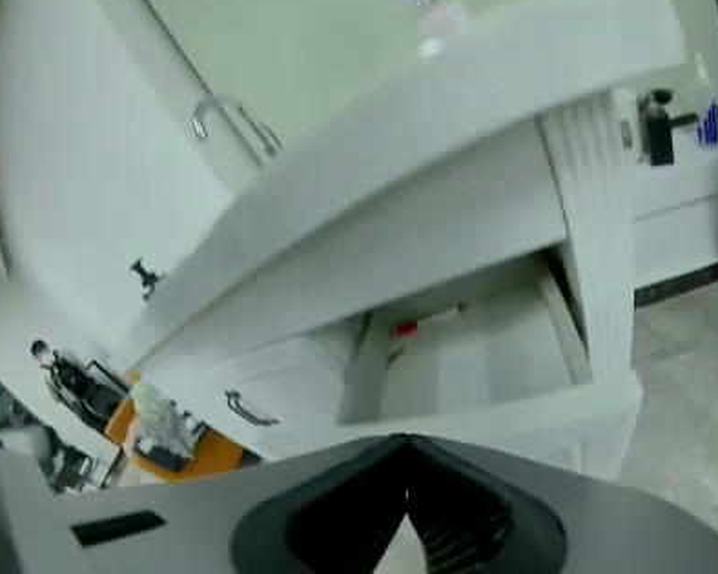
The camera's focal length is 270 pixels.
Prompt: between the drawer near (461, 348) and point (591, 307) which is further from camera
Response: drawer near (461, 348)

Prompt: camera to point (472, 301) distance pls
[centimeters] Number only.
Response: 35.3

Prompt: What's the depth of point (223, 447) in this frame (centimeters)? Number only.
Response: 103.4

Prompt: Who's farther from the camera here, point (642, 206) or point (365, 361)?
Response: point (642, 206)

